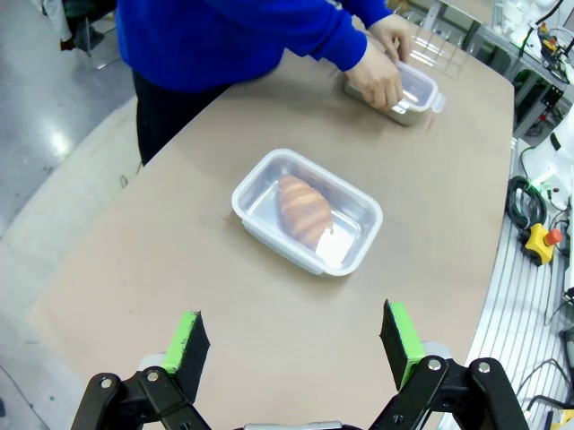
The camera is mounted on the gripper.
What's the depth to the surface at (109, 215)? ~17.9 inches
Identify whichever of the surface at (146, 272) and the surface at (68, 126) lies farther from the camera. the surface at (68, 126)
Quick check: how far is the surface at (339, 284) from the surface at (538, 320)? ~22.7 inches
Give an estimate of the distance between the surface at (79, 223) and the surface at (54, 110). ~37.6 inches
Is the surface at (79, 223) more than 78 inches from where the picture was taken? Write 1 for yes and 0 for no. 0
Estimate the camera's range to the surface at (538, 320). ~23.5 inches
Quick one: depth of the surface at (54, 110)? ~66.2 inches
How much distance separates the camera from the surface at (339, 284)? ~17.8 inches
